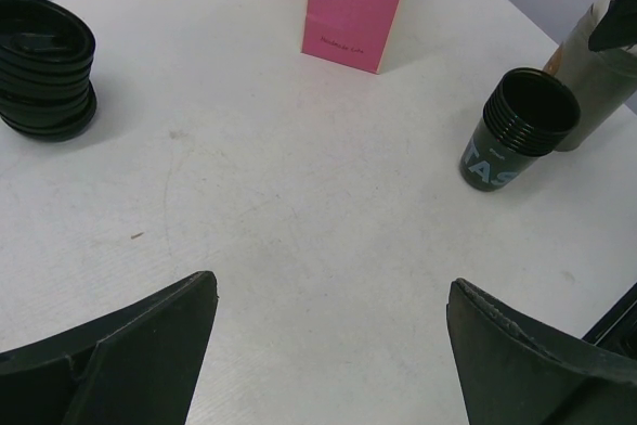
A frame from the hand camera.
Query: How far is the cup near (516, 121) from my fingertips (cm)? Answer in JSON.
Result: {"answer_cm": 34.7}
